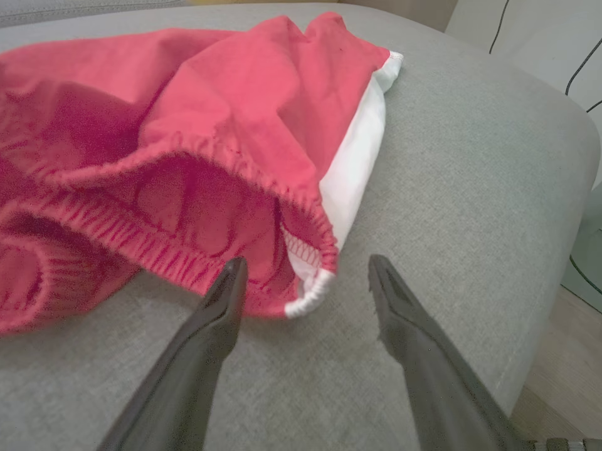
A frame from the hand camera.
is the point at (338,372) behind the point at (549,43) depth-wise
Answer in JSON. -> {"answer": false}
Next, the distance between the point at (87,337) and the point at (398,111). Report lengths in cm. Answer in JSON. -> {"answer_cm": 25.5}
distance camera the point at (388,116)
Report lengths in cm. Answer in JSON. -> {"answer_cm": 24.5}
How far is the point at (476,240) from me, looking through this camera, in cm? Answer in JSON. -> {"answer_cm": 18.6}
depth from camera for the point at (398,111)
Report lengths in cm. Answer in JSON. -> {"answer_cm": 25.5}
